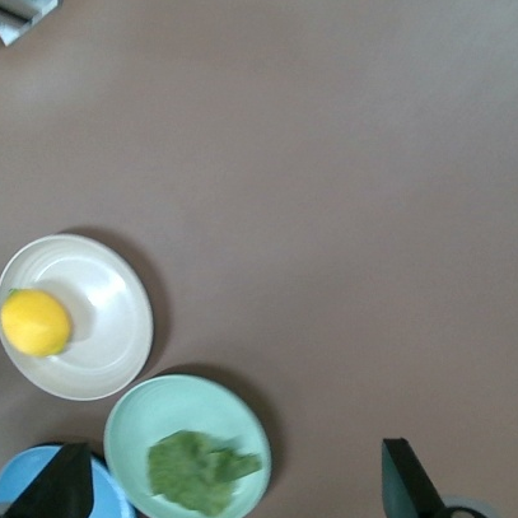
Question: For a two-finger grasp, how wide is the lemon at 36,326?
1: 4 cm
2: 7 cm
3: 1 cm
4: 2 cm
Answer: 2

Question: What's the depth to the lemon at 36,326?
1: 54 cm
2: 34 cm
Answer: 1

